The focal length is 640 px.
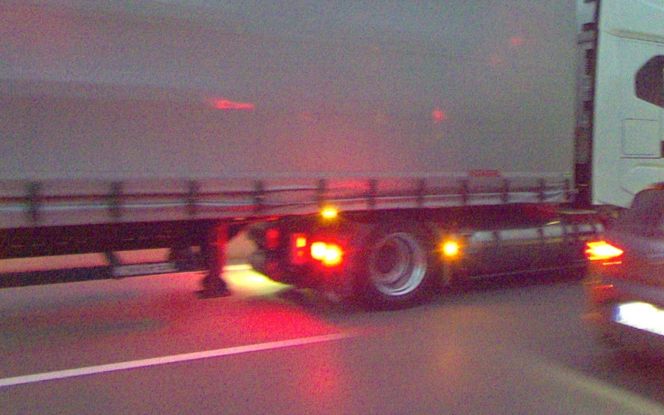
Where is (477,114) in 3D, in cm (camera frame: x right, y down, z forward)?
(167, -103, 725)

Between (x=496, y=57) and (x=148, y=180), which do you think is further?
(x=496, y=57)

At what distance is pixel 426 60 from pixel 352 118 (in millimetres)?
1010

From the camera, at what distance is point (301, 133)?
5753mm

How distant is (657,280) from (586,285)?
433mm

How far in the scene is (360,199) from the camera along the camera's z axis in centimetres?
607

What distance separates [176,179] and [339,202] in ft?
4.72

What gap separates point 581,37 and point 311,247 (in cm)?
401

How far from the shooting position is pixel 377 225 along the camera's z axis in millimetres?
6291

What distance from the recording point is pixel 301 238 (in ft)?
19.7

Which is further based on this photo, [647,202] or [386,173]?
[386,173]

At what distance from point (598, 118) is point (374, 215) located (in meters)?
3.22

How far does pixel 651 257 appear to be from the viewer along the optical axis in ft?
9.29

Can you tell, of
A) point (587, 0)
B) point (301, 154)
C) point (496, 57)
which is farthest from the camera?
point (587, 0)

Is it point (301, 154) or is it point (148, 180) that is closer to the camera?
point (148, 180)

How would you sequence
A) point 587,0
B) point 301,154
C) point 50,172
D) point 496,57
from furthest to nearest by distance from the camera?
1. point 587,0
2. point 496,57
3. point 301,154
4. point 50,172

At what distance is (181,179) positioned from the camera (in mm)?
5377

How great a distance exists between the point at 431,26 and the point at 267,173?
2.18 metres

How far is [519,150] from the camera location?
6.82 metres

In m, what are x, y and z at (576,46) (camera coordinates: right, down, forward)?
(2.88, -1.81, 7.21)

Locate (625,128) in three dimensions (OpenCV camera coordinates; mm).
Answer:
(3590, -917, 7485)

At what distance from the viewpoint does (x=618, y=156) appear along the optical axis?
748 centimetres

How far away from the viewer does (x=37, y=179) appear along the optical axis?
4984 millimetres
